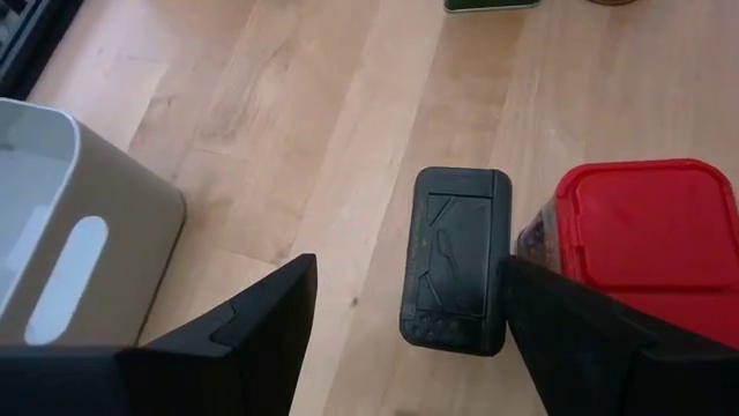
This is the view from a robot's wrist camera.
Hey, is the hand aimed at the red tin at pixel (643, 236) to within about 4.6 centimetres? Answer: No
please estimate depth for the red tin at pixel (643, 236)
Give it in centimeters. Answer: 11 centimetres
